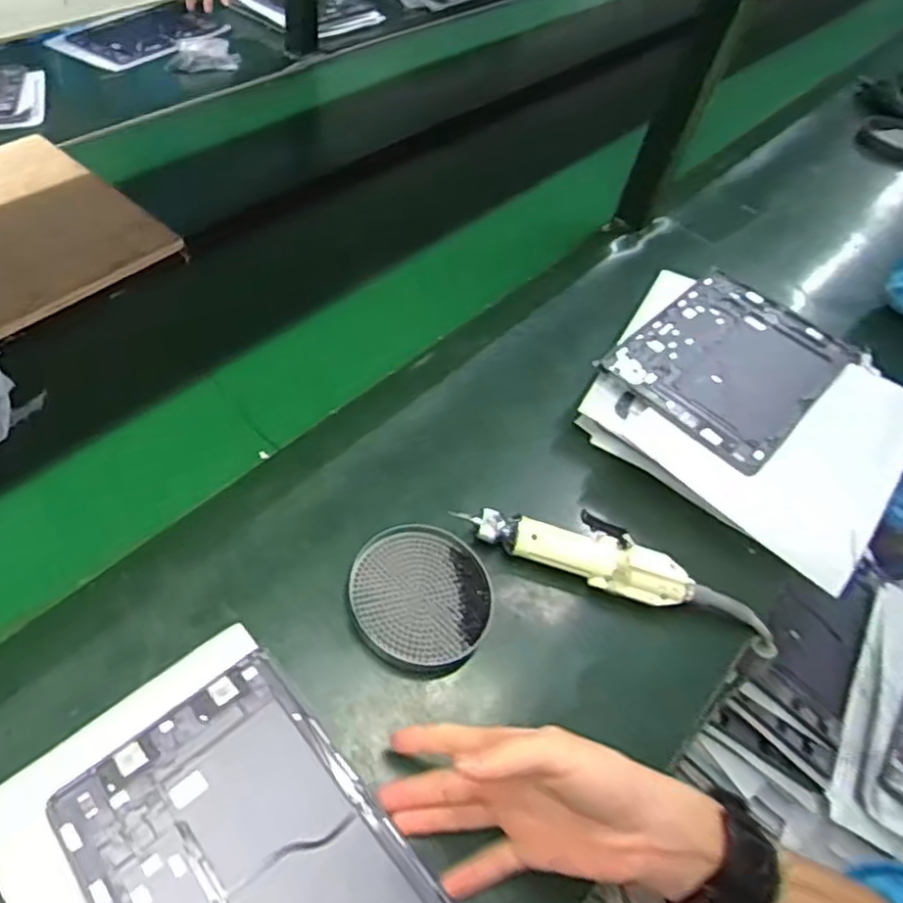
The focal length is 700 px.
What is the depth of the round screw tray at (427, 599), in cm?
56.8
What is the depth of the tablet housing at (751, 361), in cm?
73.4
